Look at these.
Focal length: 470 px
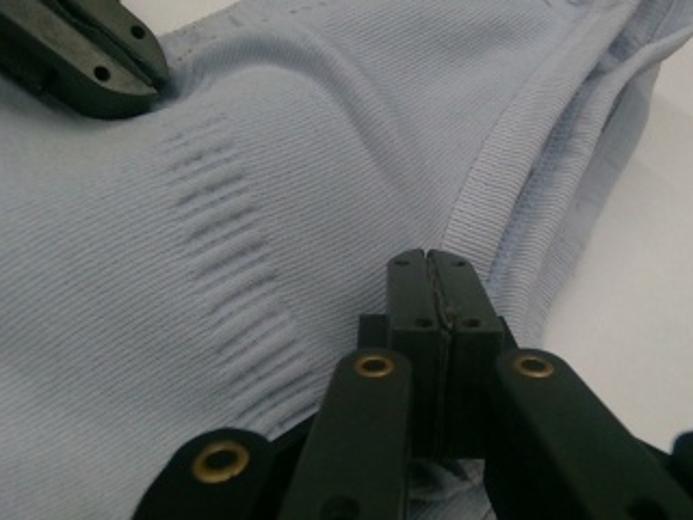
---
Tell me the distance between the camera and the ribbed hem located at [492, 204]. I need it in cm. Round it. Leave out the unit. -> 11
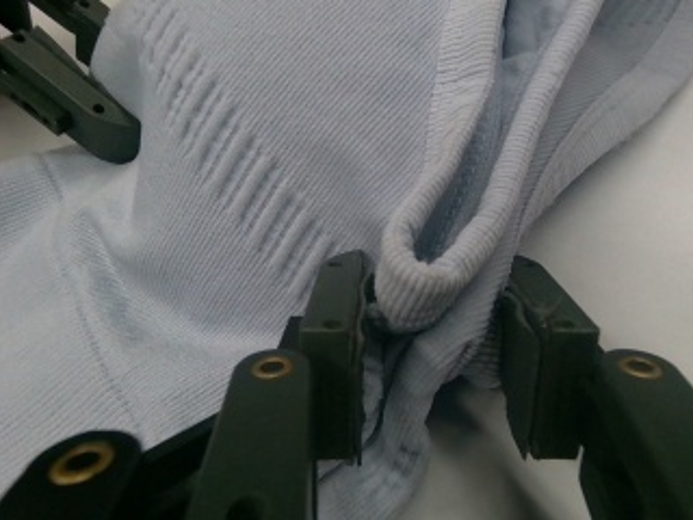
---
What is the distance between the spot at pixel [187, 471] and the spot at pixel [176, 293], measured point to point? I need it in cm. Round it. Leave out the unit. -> 6
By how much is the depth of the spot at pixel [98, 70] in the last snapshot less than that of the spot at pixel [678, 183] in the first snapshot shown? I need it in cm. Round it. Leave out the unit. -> 3
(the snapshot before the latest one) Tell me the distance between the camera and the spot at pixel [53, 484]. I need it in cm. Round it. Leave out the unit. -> 8
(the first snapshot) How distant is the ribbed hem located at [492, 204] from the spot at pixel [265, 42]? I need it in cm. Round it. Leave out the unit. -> 8
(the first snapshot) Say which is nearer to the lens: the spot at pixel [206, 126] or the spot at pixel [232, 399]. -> spot at pixel [232, 399]
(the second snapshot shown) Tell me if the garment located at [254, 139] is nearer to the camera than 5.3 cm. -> no
